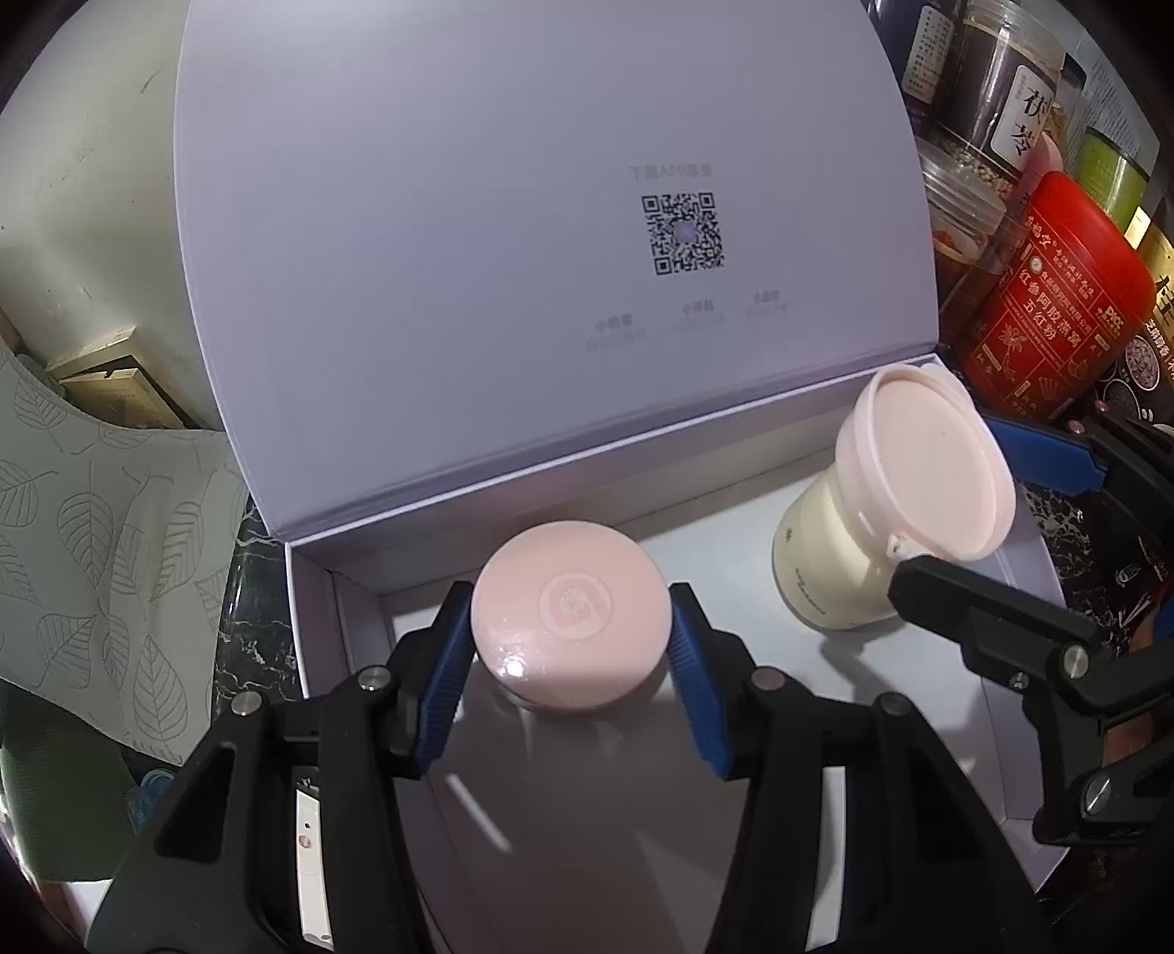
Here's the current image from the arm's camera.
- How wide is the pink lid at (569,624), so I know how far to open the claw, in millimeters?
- Approx. 49 millimeters.
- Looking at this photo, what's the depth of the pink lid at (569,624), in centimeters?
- Approx. 10.4 centimeters.
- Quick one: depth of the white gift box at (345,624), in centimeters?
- Approx. 10.8 centimeters.
